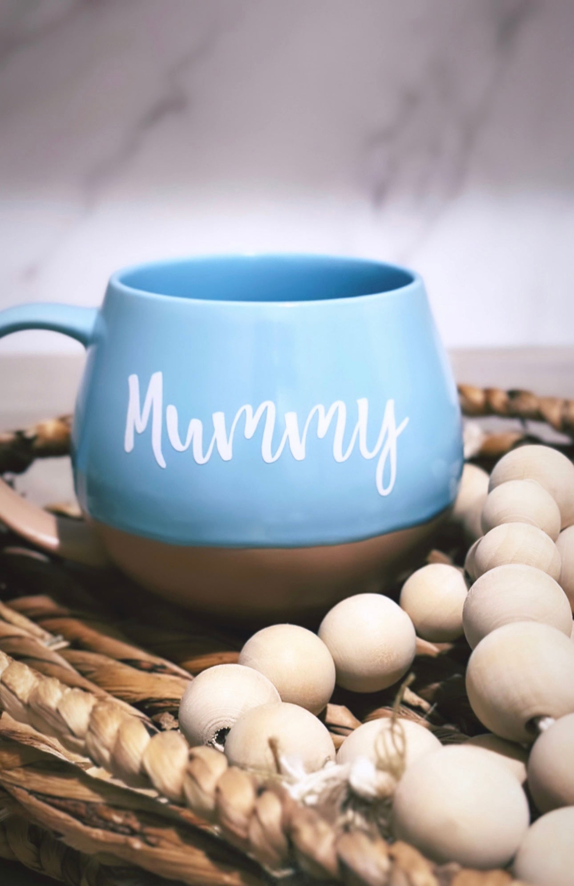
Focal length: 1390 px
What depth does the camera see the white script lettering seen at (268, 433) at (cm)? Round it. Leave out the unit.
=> 37
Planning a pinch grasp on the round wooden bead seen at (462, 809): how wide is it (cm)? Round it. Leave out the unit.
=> 3
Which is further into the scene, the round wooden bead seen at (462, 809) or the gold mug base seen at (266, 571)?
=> gold mug base
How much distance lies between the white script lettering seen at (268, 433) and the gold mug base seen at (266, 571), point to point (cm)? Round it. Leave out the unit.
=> 4
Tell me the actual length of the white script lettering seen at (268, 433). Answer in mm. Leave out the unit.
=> 72
